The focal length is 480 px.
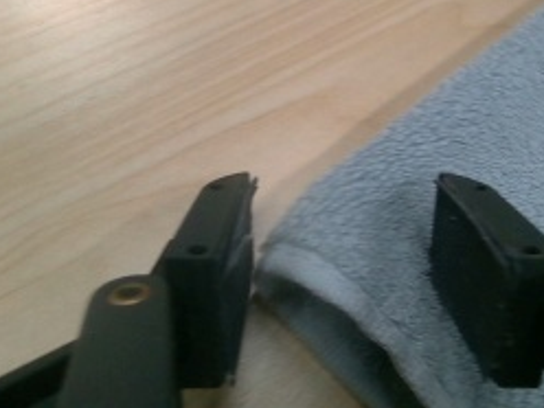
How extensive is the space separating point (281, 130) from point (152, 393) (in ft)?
0.318

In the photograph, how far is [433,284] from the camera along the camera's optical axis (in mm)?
97

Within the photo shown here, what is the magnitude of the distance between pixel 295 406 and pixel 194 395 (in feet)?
0.061

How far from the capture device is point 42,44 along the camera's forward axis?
0.465 feet

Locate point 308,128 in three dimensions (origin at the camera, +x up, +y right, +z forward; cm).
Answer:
(2.2, 1.1, 14.0)

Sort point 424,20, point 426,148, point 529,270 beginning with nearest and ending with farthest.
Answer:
1. point 529,270
2. point 426,148
3. point 424,20

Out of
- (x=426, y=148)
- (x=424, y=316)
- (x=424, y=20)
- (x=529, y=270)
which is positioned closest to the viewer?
(x=529, y=270)

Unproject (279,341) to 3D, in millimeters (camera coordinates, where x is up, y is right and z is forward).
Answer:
(-27, 2, 94)

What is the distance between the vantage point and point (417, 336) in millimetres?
92

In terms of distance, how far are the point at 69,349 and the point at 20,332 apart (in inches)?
1.73

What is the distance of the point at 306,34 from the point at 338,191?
0.258ft

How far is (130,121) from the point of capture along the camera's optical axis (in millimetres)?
133

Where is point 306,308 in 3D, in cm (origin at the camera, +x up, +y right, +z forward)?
(-2.1, 0.7, 9.6)

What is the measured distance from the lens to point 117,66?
14.2 cm

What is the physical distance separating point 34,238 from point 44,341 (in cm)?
2.4

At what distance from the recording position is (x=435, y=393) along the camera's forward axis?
8.7cm

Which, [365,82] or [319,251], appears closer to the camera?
[319,251]

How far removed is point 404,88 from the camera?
0.153 m

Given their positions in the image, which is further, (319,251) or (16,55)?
(16,55)

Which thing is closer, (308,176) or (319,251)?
(319,251)

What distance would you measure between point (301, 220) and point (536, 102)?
0.096 meters

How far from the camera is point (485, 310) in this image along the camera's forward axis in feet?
0.248

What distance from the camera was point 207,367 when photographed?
7.5cm
